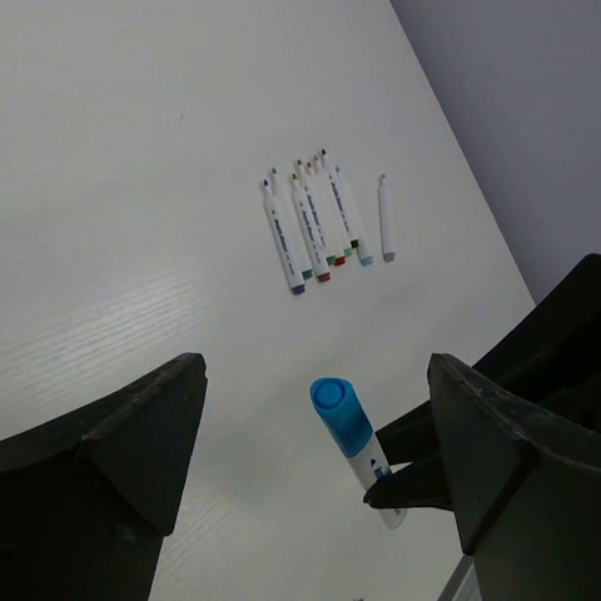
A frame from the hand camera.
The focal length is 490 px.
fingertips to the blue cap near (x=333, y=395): 1.5 centimetres
